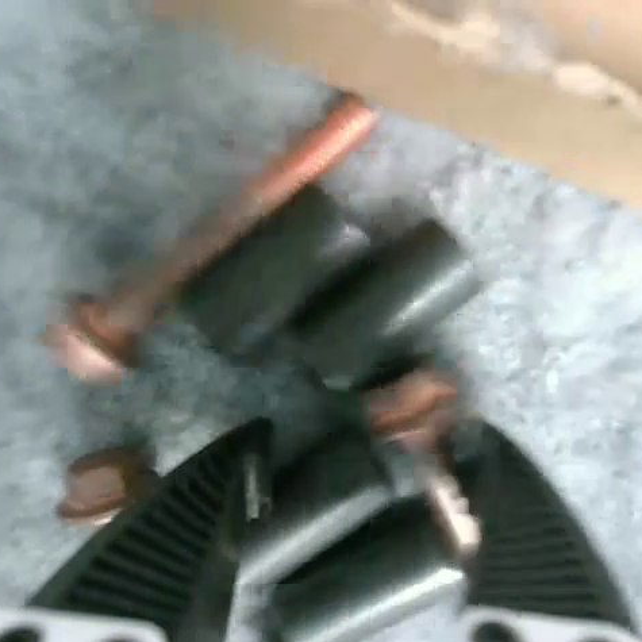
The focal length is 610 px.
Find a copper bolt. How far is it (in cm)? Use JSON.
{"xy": [93, 343], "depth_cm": 10.8}
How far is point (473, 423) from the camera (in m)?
0.120
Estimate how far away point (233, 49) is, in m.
0.117
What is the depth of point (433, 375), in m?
0.117
